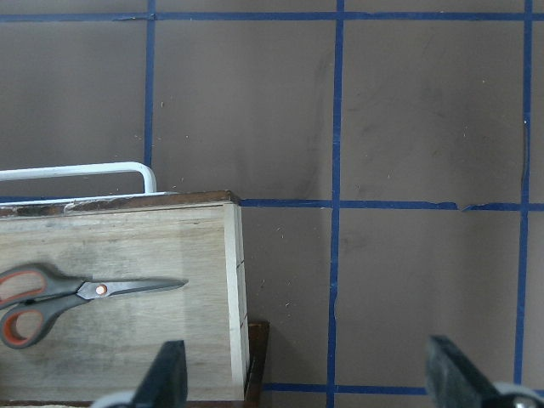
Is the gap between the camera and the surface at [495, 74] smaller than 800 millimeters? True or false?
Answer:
true
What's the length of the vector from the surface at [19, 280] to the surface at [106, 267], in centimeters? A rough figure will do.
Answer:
about 9 centimeters
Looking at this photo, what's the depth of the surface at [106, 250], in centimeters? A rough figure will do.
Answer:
about 39 centimeters
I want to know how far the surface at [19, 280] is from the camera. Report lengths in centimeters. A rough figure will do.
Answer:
about 39 centimeters
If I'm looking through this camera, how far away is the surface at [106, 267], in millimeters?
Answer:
about 391 millimeters
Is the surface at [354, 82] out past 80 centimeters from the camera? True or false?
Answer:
false
